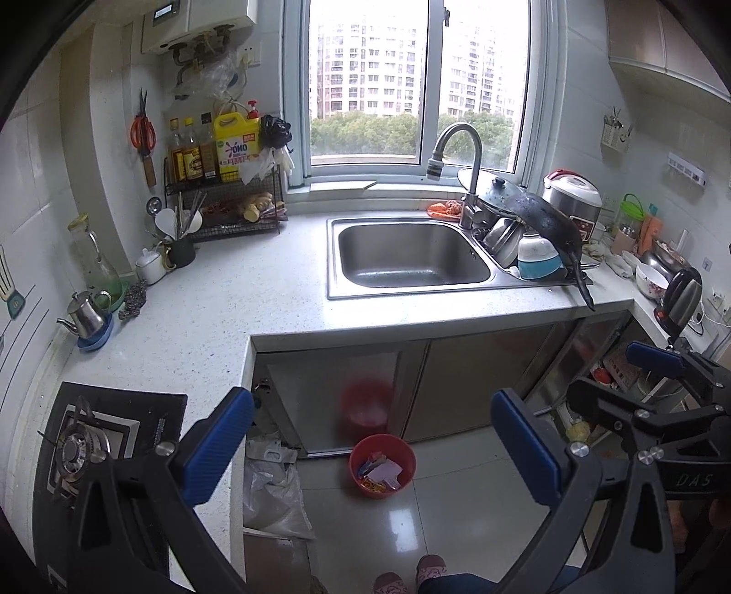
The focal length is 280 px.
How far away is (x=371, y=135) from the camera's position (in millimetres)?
824

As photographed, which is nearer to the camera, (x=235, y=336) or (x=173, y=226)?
(x=235, y=336)

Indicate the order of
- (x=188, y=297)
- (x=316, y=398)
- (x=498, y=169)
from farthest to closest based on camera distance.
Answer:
1. (x=498, y=169)
2. (x=316, y=398)
3. (x=188, y=297)

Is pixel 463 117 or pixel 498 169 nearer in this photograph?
pixel 463 117

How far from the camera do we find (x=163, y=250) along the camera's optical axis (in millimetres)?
567

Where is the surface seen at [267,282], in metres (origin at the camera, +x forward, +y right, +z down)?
(0.568, -0.217, -0.053)

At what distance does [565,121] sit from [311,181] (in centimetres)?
100.3

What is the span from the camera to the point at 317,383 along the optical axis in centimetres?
59.5

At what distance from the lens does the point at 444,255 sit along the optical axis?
0.86 m

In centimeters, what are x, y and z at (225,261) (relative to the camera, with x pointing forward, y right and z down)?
(63.8, -37.0, -11.8)

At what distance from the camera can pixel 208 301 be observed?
51.7 centimetres

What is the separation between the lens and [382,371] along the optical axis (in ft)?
1.97

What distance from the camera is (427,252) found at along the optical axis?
89.0 centimetres

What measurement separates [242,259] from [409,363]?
478 mm

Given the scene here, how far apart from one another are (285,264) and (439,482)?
93.8 centimetres

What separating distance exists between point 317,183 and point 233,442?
90.8 cm

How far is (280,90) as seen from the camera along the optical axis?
22.89 inches

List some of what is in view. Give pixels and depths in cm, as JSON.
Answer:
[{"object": "yellow bottle", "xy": [236, 145], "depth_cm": 59.6}]
